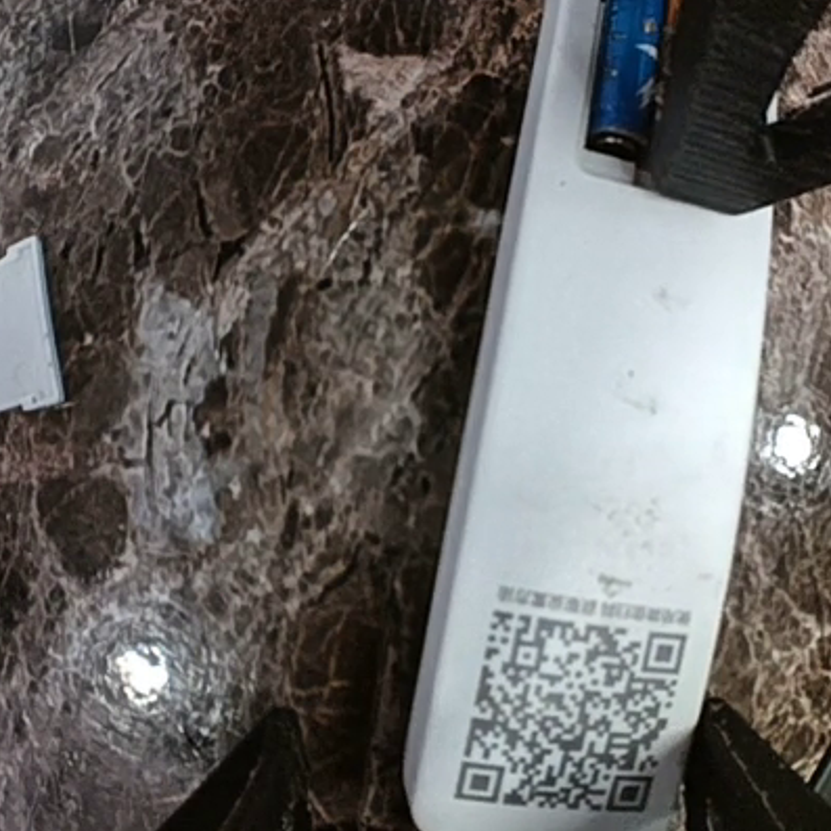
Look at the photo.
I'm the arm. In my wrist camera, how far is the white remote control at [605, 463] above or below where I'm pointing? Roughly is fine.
up 41 millimeters
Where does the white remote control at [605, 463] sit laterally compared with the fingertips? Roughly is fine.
right 12 millimeters
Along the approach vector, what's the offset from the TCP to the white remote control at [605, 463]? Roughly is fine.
roughly 10 millimeters
